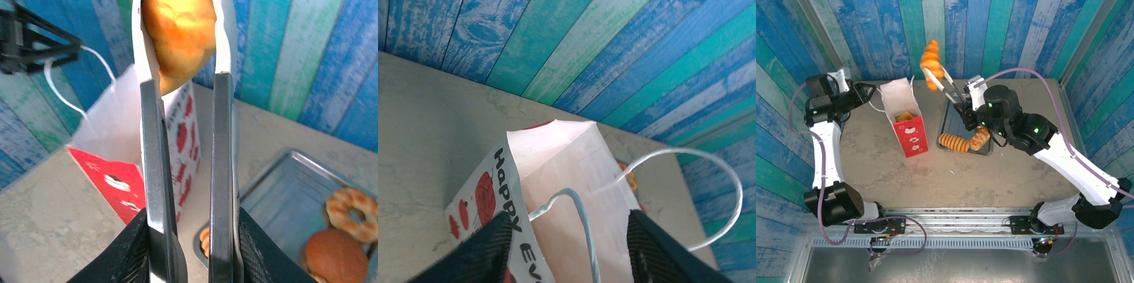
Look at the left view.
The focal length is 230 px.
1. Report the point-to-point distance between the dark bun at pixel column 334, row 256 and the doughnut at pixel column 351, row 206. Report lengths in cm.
13.4
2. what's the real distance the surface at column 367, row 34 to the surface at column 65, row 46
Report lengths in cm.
52.9
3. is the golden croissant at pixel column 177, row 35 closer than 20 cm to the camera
Yes.
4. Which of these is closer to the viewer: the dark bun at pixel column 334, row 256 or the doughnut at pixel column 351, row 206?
dark bun
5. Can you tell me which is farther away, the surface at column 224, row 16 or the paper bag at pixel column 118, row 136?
paper bag at pixel column 118, row 136
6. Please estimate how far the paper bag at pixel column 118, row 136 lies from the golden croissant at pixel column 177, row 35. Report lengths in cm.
33.9
